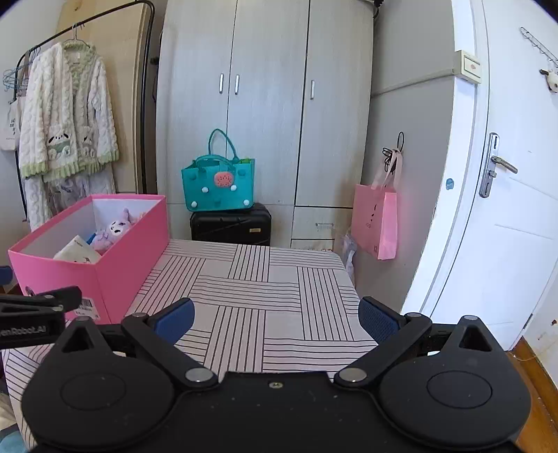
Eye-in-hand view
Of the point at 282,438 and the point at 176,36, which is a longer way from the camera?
The point at 176,36 is deeper.
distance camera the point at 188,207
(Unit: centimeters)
108.2 centimetres.
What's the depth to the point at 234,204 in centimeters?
Maybe 110.6 centimetres.
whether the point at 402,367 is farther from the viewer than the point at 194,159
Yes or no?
No
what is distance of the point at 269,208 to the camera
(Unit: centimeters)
About 132.0 centimetres.
